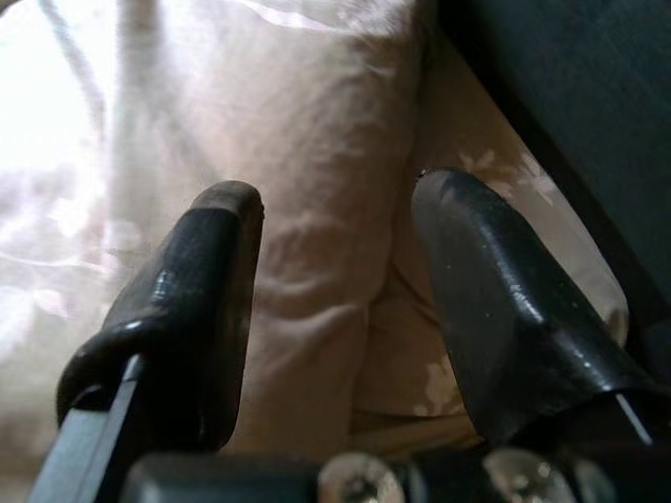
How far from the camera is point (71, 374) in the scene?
0.203 feet

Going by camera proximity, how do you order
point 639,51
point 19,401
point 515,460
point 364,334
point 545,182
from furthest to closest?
point 545,182
point 639,51
point 364,334
point 19,401
point 515,460

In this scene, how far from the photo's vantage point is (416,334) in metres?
0.301

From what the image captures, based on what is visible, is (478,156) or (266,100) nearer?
(266,100)

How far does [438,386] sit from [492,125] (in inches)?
10.63

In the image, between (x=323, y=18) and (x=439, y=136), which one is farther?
(x=439, y=136)

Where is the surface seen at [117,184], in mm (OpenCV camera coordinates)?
(-106, -30, 205)

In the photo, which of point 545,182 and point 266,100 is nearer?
point 266,100

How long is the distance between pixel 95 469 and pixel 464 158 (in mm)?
393

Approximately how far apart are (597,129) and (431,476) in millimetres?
371

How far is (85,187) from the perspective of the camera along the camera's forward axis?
21.8 centimetres

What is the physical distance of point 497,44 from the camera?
418 mm

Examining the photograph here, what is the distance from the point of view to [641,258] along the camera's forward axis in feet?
1.079

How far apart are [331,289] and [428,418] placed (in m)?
0.138

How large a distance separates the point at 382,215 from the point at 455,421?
15.1cm

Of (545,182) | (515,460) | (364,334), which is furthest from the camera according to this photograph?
(545,182)

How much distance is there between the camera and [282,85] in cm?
25.7

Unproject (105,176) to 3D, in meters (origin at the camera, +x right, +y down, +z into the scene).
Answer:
(-0.116, -0.035, 0.211)

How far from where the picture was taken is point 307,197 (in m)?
0.220

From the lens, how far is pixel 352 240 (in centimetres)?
23.2

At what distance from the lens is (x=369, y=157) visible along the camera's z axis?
0.259 meters

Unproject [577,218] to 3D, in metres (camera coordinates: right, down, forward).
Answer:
(0.212, -0.024, 0.369)

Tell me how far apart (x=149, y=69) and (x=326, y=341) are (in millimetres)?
210
